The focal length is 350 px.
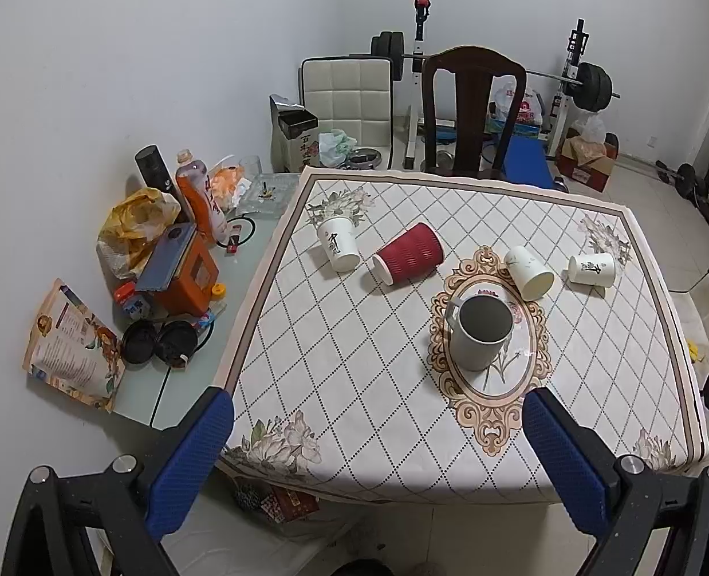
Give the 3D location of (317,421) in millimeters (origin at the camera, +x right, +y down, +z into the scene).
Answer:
(-57, 199, 496)

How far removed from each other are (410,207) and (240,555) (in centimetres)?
83.3

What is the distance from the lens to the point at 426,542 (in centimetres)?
87.5

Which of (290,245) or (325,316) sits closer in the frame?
(325,316)

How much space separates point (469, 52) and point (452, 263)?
3.159ft

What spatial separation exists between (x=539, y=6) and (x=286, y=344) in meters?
2.44

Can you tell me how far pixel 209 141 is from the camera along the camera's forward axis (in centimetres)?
84.5

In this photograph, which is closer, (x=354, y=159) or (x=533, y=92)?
(x=354, y=159)

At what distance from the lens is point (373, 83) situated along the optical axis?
132.4 centimetres

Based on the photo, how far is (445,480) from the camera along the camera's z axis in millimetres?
426

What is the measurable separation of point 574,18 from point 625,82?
0.65m

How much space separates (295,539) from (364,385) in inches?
15.91

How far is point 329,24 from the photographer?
1573 millimetres

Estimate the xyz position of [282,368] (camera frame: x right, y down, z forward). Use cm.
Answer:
(-11.9, 13.1, 55.5)

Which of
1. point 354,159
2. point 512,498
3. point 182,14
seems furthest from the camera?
point 354,159

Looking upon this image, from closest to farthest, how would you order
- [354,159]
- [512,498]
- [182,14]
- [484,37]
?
1. [512,498]
2. [182,14]
3. [354,159]
4. [484,37]

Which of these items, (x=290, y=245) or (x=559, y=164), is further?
(x=559, y=164)

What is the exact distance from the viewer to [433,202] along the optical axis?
781mm

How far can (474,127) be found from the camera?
1.26m

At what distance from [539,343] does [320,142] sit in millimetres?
1153

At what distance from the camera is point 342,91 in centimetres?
137.1

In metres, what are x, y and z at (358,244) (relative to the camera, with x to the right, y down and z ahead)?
(0.007, -0.089, 0.712)

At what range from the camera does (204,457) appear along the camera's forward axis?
9.0 centimetres
